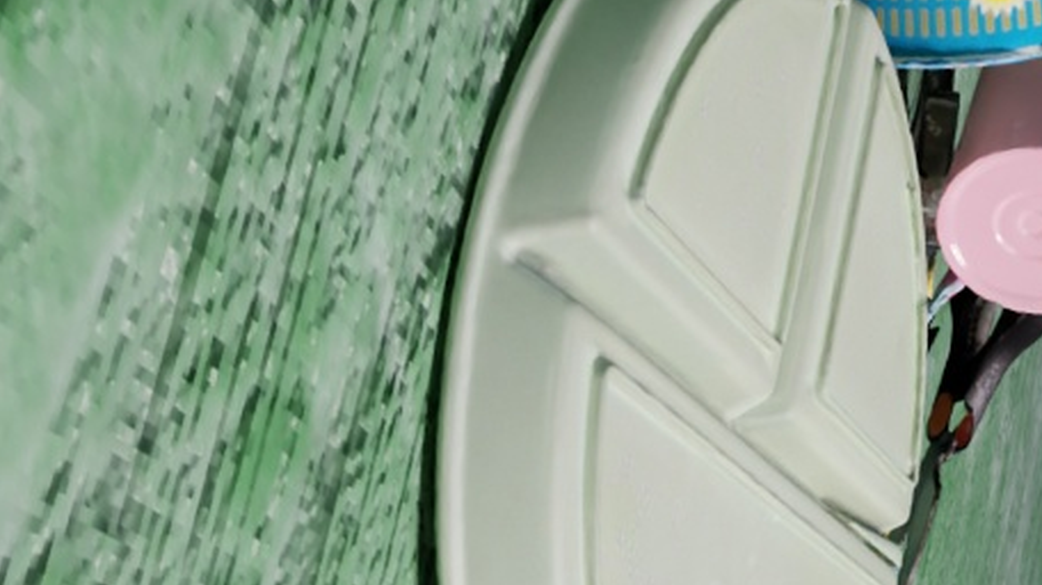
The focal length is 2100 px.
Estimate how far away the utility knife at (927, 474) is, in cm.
89.5
